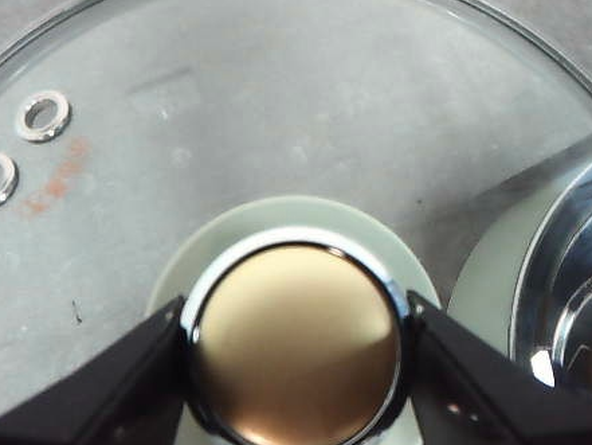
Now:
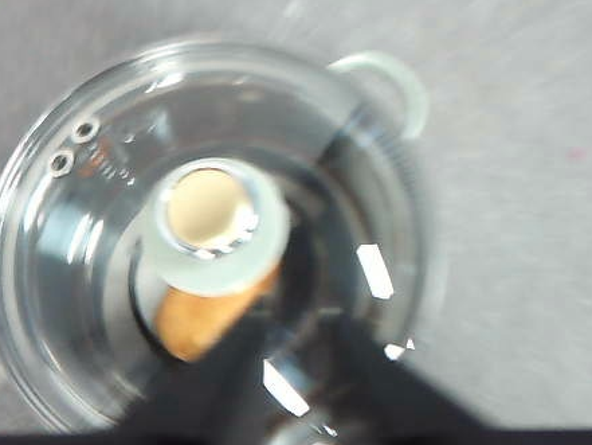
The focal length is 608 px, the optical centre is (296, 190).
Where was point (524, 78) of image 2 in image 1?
out of view
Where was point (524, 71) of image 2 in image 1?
out of view
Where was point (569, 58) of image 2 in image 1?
out of view
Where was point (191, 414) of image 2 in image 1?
on the gripper
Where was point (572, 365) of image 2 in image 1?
out of view
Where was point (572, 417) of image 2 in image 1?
out of view
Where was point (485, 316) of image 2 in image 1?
out of view
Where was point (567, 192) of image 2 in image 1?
out of view
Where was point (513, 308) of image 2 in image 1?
out of view
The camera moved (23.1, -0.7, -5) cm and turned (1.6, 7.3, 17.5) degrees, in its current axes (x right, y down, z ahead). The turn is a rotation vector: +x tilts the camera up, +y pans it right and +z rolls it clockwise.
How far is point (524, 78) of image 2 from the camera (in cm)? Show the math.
Same point in image 1: out of view, so can't triangulate
Depth by eye ≈ 52.5 cm
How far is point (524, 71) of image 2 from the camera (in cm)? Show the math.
Same point in image 1: out of view, so can't triangulate
Depth by eye ≈ 52.6 cm
